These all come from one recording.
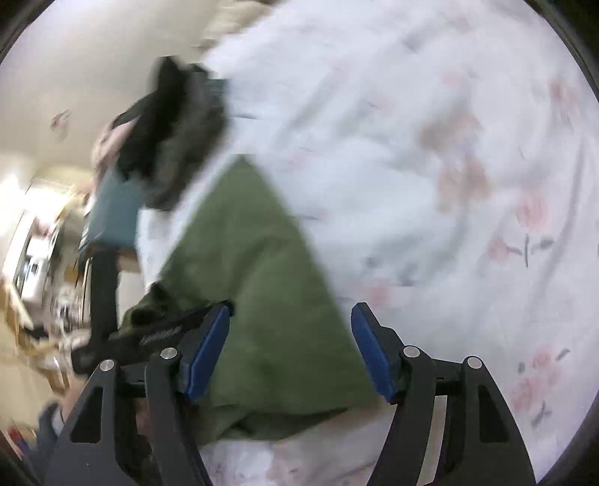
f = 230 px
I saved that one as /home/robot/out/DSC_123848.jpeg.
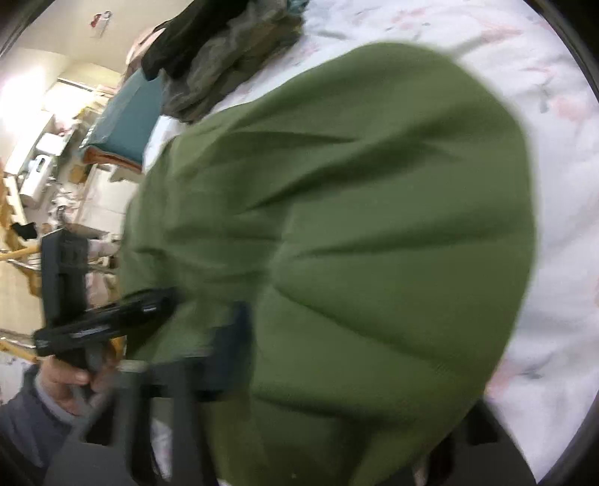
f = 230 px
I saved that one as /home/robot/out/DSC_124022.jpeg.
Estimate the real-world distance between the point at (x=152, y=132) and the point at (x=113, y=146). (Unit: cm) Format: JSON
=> {"value_cm": 13.1}
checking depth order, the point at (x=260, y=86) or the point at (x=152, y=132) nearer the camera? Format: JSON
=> {"value": "point at (x=260, y=86)"}
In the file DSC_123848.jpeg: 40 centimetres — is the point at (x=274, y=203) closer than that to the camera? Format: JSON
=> {"value": true}
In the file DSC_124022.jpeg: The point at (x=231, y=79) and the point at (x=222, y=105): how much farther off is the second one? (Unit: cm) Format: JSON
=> {"value_cm": 3.9}
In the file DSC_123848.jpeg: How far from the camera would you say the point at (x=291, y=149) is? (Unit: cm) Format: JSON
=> {"value_cm": 21.1}
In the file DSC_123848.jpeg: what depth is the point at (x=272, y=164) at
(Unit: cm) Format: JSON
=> {"value_cm": 22.8}
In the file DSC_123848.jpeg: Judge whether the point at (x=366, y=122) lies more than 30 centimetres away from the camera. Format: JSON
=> {"value": false}
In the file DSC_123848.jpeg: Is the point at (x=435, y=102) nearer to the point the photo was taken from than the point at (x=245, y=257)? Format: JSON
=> {"value": true}
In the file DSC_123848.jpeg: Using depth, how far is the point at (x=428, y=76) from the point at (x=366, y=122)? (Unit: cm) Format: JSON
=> {"value_cm": 6.8}
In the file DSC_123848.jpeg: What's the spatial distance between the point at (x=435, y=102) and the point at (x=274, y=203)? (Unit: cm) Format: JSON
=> {"value_cm": 15.6}
